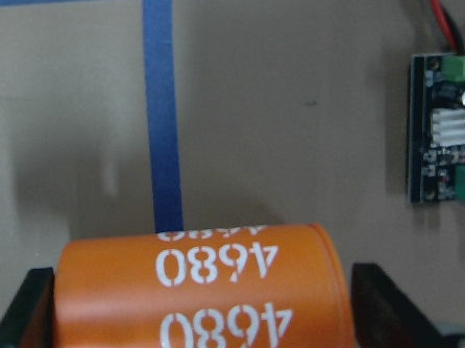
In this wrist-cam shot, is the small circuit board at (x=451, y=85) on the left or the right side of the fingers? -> Right.
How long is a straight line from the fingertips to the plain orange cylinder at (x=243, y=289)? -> 3.4 centimetres.
